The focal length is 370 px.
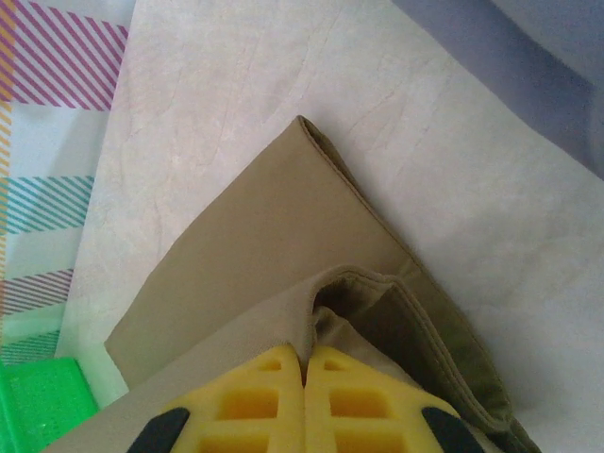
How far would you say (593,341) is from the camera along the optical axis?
0.127 m

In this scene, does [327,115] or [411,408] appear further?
[327,115]

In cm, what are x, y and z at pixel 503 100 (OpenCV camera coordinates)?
(7.6, -4.7, 13.5)

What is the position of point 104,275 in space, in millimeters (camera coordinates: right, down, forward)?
(-230, 56, 438)

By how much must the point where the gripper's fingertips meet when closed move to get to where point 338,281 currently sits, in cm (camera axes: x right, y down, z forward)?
(1.1, -1.8, 2.4)

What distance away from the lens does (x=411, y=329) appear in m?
0.133

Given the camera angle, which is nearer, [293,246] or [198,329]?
[293,246]

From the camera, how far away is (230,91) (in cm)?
23.8

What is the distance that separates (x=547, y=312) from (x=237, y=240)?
0.560ft

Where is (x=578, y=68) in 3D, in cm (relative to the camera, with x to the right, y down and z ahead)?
(9.1, -5.1, 11.8)

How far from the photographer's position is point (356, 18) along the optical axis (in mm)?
171

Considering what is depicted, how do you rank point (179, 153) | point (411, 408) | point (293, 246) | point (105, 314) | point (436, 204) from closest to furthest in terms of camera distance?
point (411, 408)
point (436, 204)
point (293, 246)
point (179, 153)
point (105, 314)

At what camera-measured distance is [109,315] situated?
44.5 centimetres

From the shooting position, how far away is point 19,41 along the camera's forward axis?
28.6 cm

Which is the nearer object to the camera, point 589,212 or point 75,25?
point 589,212

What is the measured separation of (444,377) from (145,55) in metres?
0.315

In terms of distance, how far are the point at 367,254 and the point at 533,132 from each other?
0.269ft

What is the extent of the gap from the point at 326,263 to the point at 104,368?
43.1cm

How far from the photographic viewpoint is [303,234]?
7.91 inches

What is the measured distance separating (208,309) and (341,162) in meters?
0.164

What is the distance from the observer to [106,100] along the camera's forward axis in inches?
14.15

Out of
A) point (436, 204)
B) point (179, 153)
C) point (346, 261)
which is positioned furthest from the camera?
point (179, 153)

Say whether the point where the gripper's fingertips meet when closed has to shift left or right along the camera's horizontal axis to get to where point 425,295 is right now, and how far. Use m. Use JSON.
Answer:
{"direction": "right", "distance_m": 0.054}

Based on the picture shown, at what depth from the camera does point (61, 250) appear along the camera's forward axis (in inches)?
18.90

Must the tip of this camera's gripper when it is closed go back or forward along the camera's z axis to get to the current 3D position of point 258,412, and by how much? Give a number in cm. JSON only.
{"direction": "back", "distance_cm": 2.1}

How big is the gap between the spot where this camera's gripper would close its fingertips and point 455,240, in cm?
9.4
